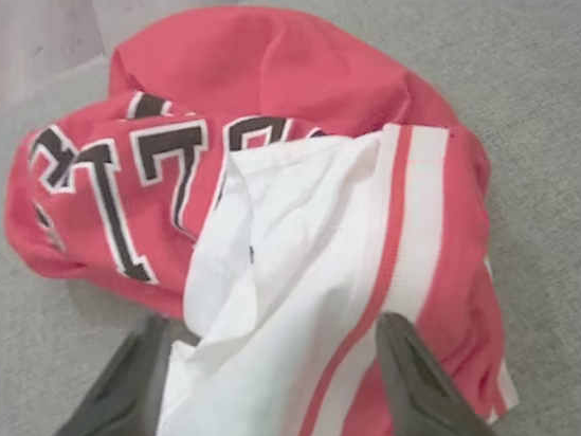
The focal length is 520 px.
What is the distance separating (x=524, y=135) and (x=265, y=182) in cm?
12.0

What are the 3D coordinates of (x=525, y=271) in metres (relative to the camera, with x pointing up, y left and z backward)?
(-0.019, -0.081, -0.179)

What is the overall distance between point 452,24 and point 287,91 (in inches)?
4.69

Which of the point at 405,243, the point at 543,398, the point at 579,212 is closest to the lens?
the point at 405,243

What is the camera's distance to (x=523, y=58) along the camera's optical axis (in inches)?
9.53

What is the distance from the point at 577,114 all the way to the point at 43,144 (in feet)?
0.684

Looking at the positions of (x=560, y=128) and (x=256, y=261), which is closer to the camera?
(x=256, y=261)

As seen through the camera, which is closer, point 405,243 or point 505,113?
point 405,243

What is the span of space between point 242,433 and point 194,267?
0.058m

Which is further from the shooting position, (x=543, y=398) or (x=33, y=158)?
(x=33, y=158)

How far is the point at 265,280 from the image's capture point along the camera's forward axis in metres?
0.134

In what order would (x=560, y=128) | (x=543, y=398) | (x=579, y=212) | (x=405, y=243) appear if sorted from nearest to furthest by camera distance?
(x=405, y=243) < (x=543, y=398) < (x=579, y=212) < (x=560, y=128)

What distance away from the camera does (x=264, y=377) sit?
12.6cm

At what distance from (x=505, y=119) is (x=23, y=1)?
1483 mm

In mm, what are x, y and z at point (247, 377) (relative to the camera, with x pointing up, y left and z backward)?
(-41, 11, -128)

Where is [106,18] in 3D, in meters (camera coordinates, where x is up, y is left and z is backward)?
(0.443, 0.413, -1.208)

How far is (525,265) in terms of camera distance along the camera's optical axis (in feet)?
0.593

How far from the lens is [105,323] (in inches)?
8.37

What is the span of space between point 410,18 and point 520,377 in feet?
0.648

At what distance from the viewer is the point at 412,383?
80 mm

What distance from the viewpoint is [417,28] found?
27.8 centimetres

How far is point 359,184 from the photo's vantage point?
14.2 cm

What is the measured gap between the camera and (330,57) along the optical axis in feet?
0.681
